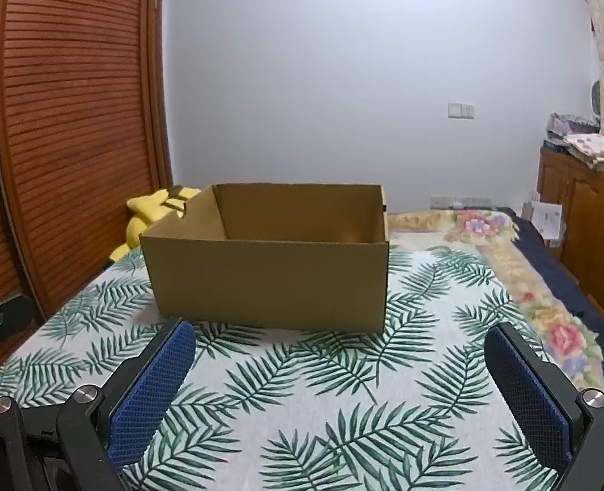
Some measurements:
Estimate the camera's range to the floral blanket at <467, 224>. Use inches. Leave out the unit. 52.3
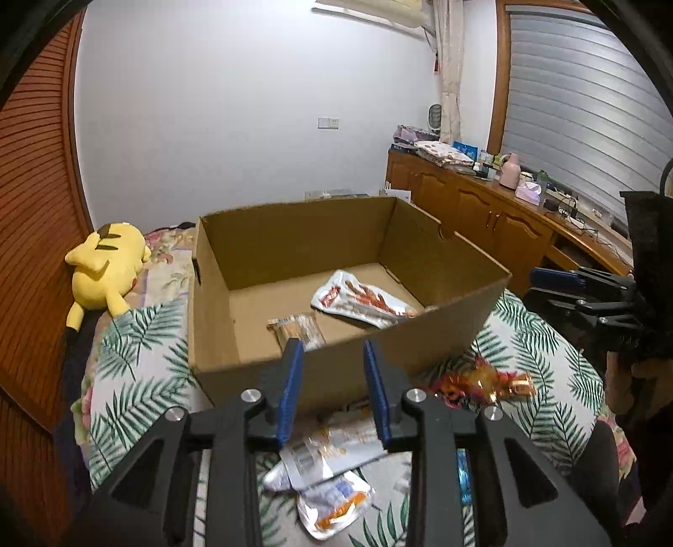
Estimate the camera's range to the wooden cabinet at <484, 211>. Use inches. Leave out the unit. 53.5
